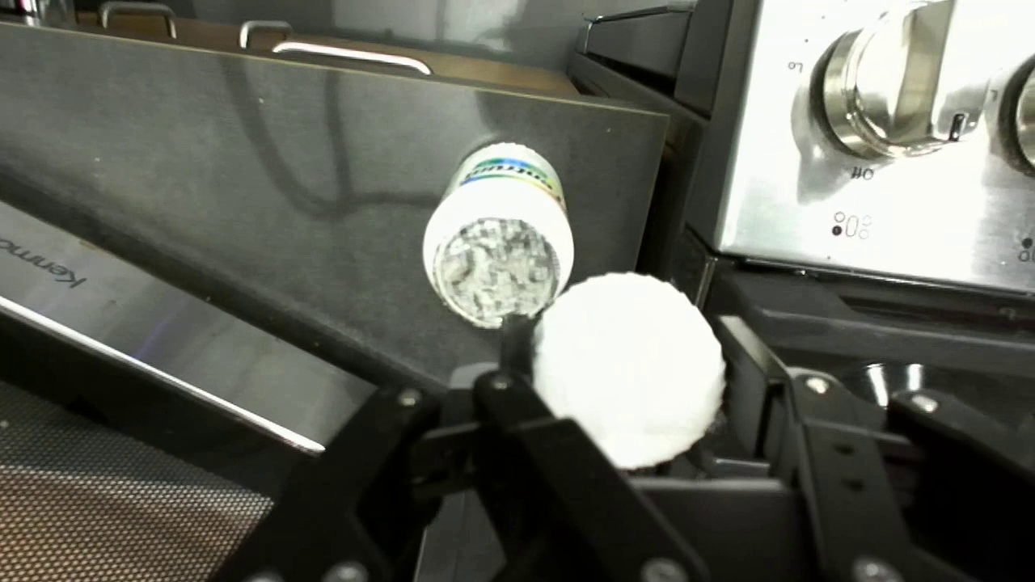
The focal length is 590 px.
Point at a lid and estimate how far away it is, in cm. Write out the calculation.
Pixel: (631, 374)
Edge pixels: (560, 296), (701, 436)
Span in pixels = √((701 - 560)² + (436 - 296)²) = 199 px
Actual span ≈ 5.4 cm
Distance = focal length · actual span / span in pixels = 590 · 5.4 / 199 = 16.0 cm
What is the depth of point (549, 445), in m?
0.096
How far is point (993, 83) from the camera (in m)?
0.212
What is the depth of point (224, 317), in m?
0.294
